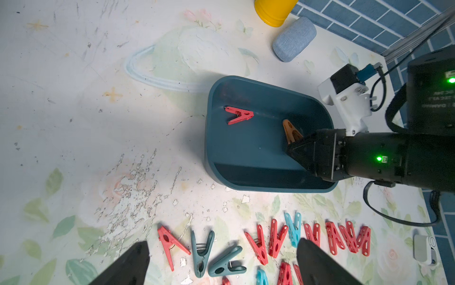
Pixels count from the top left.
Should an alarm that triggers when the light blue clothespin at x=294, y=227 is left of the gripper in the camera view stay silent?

Yes.

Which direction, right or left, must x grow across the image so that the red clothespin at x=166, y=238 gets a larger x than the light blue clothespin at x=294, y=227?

Left.

